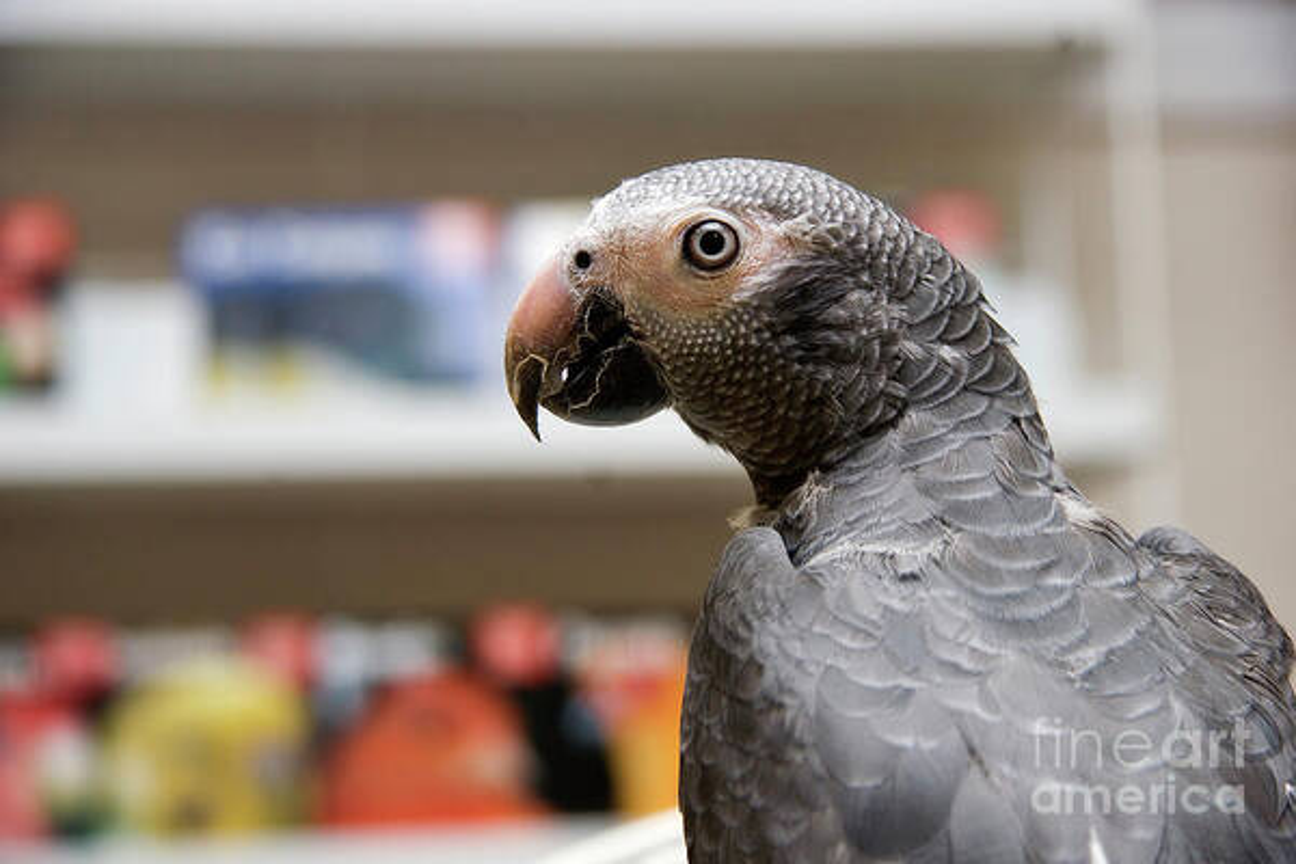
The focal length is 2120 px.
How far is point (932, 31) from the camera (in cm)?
162.1
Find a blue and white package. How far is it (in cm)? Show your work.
Position in the image: (351, 284)
Edges: (180, 264), (489, 297)
Size in the image = sqrt((489 - 180)^2 + (297 - 264)^2) = 311 px
Physical size: about 24.0 cm
Depth = focal length * physical size / size in the image = 2120 * 24.0 / 311 = 163.6 cm
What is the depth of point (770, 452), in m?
1.026
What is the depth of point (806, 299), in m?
0.992
